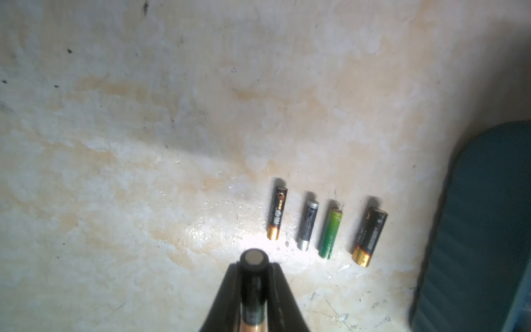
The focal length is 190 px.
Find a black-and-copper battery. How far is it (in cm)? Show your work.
Pixel: (281, 191)
Endpoints: (271, 240), (281, 187)
Span in pixels = sqrt((281 - 271)^2 + (240 - 187)^2) = 54 px
Actual span ≈ 4.4 cm
Distance from the camera = focal length * actual span / span in pixels = 190 * 4.4 / 54 = 15.5 cm
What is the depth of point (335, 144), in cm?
15.4
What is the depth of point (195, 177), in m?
0.155
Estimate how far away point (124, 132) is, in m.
0.146
